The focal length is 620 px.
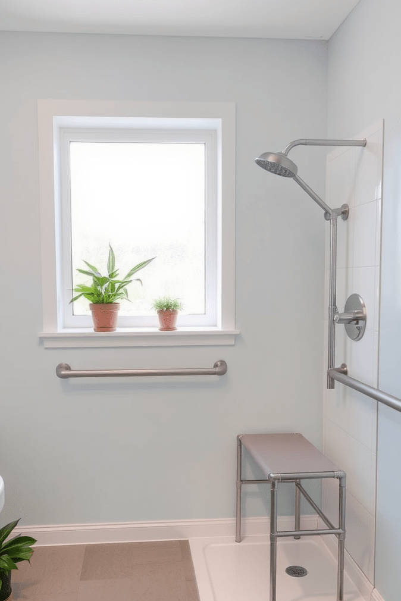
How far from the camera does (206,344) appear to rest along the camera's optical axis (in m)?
2.67

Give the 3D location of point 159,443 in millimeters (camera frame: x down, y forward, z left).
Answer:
(628, 2654, 181)

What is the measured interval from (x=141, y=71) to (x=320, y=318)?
1.29 m

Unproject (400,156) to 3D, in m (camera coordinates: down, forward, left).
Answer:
(-0.44, 1.96, -0.61)

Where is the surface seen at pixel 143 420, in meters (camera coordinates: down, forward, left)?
(0.52, 2.64, 0.25)

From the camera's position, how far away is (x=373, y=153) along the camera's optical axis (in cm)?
217

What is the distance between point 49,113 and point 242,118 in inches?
31.4

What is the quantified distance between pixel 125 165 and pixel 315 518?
181 centimetres

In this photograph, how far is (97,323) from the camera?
2627 mm

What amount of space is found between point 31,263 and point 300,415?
4.39ft

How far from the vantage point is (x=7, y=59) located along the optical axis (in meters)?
2.54

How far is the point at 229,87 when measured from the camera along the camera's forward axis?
2662 millimetres

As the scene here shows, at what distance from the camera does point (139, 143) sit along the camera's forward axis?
2.80 meters

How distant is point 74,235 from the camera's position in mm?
2769

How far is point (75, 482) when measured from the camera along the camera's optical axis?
8.58 ft

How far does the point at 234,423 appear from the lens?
8.83ft

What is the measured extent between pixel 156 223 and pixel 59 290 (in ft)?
1.78

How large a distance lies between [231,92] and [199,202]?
48 cm
